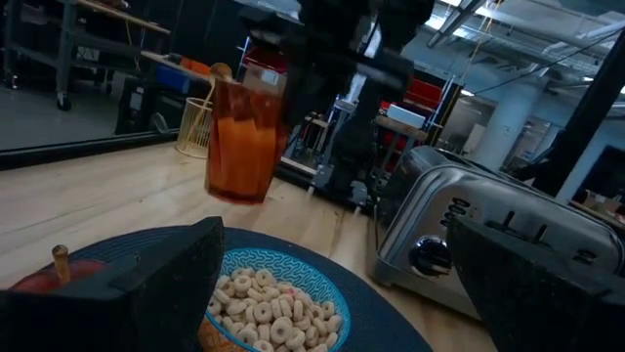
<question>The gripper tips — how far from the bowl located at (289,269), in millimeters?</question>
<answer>204 millimeters</answer>
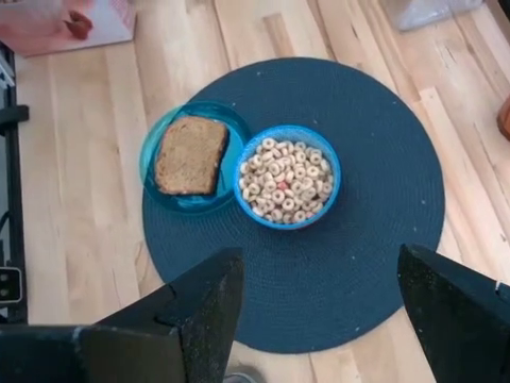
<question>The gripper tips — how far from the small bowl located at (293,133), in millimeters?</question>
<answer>307 millimeters</answer>
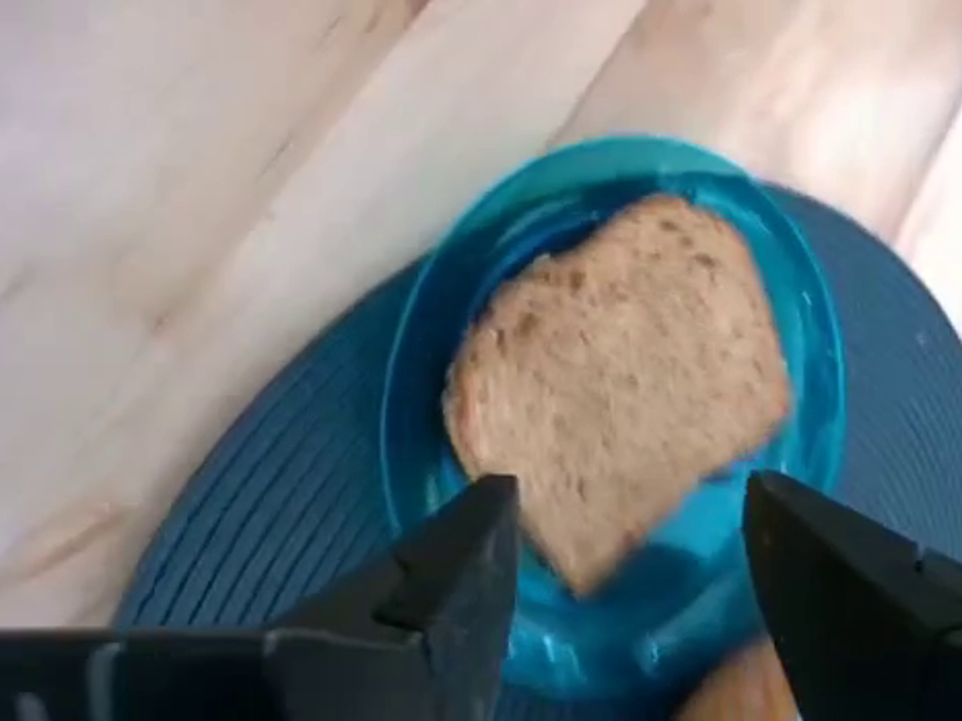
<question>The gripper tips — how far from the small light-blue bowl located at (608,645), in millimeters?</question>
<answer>109 millimeters</answer>
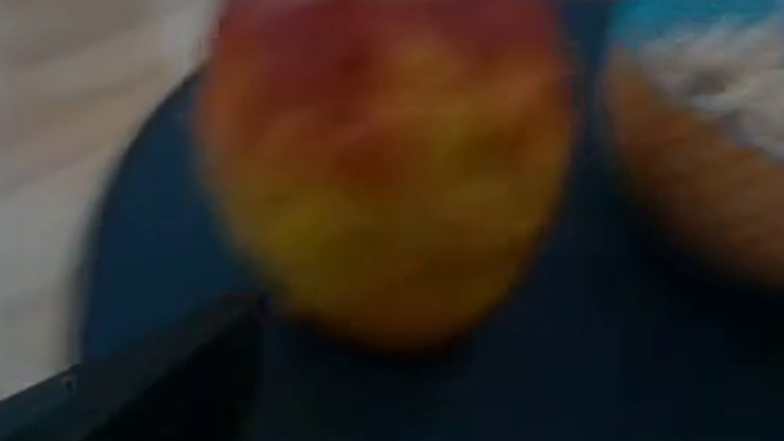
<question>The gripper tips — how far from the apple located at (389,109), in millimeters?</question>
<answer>42 millimeters</answer>
